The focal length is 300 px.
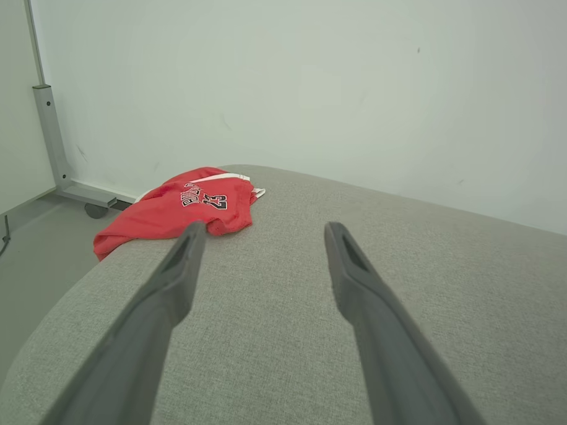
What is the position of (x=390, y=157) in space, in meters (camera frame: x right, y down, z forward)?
(0.242, -0.126, 0.696)

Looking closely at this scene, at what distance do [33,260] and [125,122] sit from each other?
437 mm

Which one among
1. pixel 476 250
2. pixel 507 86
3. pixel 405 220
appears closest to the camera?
pixel 476 250

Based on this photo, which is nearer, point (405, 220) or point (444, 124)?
point (405, 220)

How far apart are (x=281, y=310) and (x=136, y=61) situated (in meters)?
0.74

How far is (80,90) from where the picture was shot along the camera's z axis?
79.2cm

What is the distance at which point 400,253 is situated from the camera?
37.7cm

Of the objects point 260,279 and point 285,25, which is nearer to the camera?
point 260,279

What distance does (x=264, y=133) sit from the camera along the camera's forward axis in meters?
0.73

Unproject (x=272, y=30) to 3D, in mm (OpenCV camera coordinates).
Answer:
(-23, -390, 621)

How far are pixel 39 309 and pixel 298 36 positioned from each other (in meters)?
0.80

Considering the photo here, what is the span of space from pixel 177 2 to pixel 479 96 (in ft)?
2.19

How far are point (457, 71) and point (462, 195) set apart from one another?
0.880 feet

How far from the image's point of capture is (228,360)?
0.822ft

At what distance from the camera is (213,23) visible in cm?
63.7

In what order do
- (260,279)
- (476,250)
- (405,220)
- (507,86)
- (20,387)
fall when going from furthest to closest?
(507,86)
(405,220)
(476,250)
(260,279)
(20,387)

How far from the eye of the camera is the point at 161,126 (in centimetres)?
78.9

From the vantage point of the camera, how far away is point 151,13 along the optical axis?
65.3 cm

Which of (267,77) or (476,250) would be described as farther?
(267,77)

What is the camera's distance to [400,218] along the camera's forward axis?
17.87 inches

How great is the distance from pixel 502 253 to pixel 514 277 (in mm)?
52

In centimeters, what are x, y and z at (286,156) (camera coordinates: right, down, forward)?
(0.6, -14.0, 75.0)

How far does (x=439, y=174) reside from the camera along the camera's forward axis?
0.69 metres
